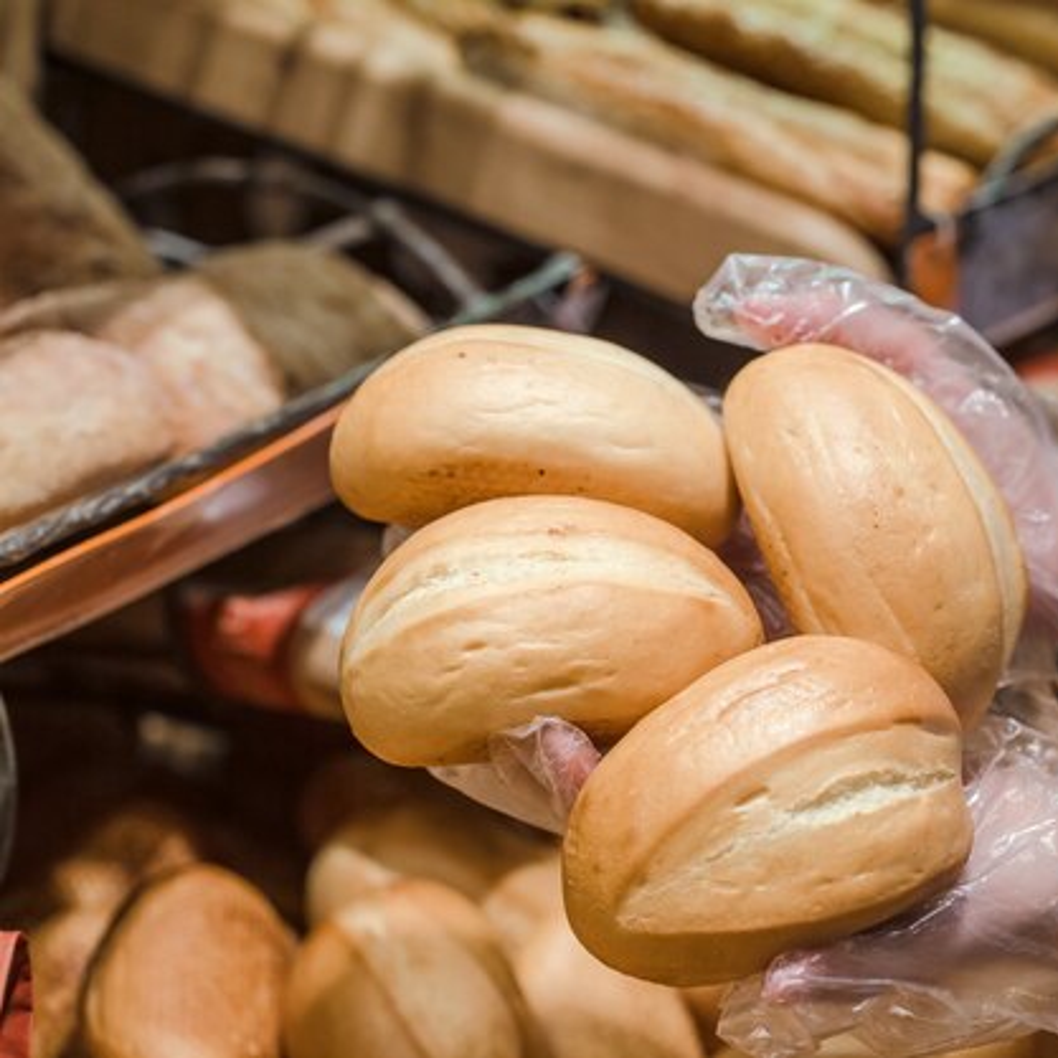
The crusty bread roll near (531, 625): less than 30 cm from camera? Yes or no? No.
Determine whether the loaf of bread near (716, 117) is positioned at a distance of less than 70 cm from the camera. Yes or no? No.
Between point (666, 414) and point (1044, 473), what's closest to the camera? Should be point (666, 414).
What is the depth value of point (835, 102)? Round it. It's roughly 111 cm from the lens.
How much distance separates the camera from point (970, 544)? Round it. Maybe 68 cm.
